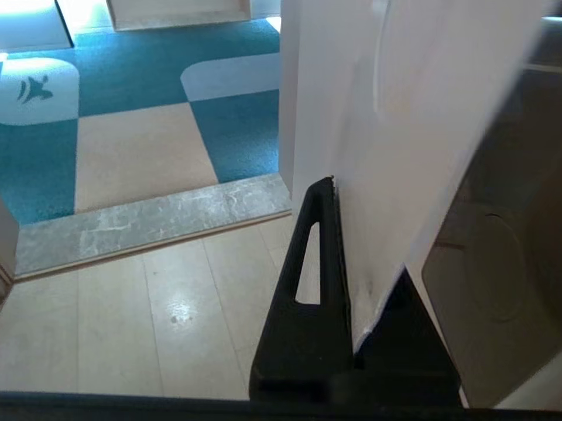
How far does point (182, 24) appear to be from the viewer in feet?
8.60

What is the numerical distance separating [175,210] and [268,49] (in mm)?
1440

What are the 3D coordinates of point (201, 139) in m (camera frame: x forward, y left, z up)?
(1.693, 0.353, 0.314)

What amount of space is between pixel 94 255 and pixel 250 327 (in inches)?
22.33

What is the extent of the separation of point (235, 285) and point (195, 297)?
122 millimetres

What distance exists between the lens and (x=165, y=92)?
77.68 inches

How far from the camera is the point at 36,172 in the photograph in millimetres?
1536

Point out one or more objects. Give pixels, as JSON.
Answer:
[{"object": "dark backplate", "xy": [538, 234]}, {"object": "white sign", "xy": [391, 117]}]

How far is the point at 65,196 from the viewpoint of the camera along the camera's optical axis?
4.719 ft

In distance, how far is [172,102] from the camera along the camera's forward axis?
75.11 inches

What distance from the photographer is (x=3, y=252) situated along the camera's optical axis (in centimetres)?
115.8

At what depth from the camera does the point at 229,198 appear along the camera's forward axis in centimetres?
142.0

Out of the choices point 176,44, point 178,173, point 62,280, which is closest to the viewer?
point 62,280

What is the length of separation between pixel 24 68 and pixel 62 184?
1104 mm

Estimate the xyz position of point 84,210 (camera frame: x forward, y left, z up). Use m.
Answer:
(1.389, 0.703, -0.001)

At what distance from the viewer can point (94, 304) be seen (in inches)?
44.46

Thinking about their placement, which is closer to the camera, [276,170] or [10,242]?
[10,242]
